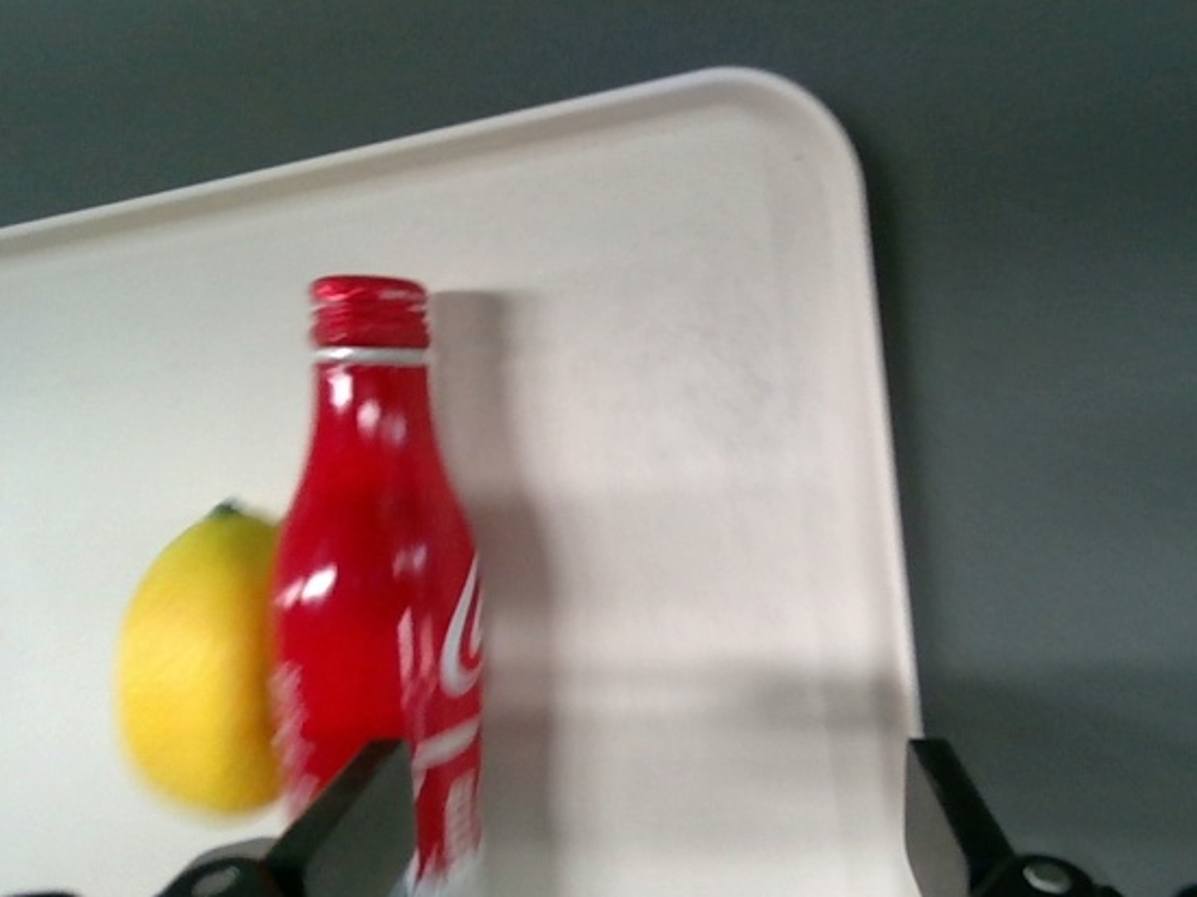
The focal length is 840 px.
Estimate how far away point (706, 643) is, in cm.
23.8
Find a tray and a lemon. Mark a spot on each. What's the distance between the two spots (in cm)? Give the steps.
Tray: at (693, 379), depth: about 23.3 cm
Lemon: at (194, 665), depth: about 21.9 cm
Offset in the image plane: about 15.2 cm
Depth offset = 23.3 - 21.9 = 1.4 cm
Distance = sqrt(offset in the image plane^2 + depth offset^2) = sqrt(15.2^2 + 1.4^2) = 15.3 cm
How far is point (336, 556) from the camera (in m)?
0.20
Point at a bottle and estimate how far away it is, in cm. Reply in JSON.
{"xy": [390, 599], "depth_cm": 20.2}
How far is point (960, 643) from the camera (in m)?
0.23
